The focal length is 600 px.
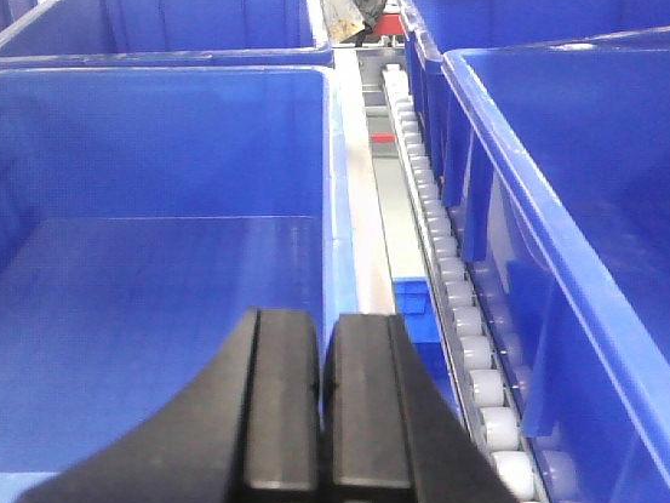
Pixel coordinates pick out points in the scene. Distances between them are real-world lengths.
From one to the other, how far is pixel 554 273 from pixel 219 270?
324mm

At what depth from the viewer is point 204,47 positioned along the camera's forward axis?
1.00 meters

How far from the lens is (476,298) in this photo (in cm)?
55.2

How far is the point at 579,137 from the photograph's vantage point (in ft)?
2.03

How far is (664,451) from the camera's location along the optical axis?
0.734 feet

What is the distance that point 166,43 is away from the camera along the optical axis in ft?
3.26

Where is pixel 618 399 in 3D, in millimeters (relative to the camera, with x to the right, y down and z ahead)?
(124, 65, 275)

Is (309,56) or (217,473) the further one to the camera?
(309,56)

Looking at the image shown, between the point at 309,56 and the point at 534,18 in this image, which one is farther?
the point at 534,18

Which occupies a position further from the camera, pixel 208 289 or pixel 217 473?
pixel 208 289

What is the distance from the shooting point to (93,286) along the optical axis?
1.754ft

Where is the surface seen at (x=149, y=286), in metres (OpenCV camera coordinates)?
(-0.167, 0.032, 0.535)

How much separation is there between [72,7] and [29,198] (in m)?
0.38

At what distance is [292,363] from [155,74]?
49.4cm

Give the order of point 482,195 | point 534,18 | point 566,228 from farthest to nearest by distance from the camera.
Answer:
1. point 534,18
2. point 482,195
3. point 566,228

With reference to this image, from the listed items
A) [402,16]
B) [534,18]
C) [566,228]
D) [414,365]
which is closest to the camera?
[414,365]

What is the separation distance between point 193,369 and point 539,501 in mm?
253

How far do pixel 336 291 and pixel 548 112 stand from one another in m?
0.41

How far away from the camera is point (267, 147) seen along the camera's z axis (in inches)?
22.64

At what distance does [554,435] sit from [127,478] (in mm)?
358

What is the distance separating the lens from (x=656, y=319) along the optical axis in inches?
20.69

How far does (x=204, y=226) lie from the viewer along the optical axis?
610mm

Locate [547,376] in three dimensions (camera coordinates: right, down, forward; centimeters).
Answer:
(12.8, 7.5, 37.7)
